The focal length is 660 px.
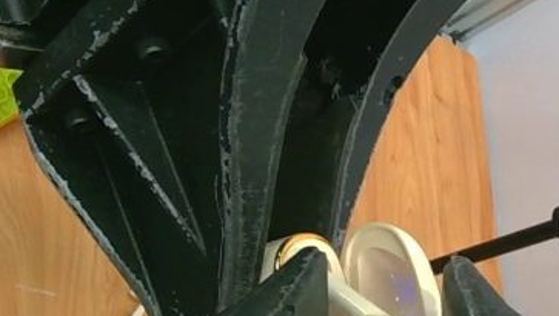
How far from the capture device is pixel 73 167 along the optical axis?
16.5cm

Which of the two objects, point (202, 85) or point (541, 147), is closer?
point (202, 85)

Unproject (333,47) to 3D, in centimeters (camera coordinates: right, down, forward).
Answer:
(1.4, -2.8, 16.7)

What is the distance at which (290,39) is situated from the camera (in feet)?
0.44

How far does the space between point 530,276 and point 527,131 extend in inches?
6.94

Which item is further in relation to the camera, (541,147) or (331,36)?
(541,147)

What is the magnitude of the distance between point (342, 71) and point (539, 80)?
674mm

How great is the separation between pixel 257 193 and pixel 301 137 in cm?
3.3

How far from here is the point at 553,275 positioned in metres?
0.68

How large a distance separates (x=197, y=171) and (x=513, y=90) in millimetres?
718

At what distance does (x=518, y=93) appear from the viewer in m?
0.79

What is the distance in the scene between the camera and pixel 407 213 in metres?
0.67

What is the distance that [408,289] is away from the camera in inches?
5.96

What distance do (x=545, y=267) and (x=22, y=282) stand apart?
20.22 inches

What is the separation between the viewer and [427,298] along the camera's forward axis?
148 mm

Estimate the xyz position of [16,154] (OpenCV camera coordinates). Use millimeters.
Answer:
(-164, -1, 462)

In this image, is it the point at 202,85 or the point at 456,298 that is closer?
the point at 456,298

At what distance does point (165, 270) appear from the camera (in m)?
0.16

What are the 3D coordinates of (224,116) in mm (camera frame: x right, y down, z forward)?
(-10, -8, 135)

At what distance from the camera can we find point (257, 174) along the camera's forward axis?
0.469 ft

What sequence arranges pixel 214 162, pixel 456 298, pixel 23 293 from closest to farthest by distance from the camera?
1. pixel 456 298
2. pixel 214 162
3. pixel 23 293

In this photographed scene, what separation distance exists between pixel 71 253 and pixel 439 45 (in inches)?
20.67

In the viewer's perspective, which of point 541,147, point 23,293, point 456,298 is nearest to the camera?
point 456,298
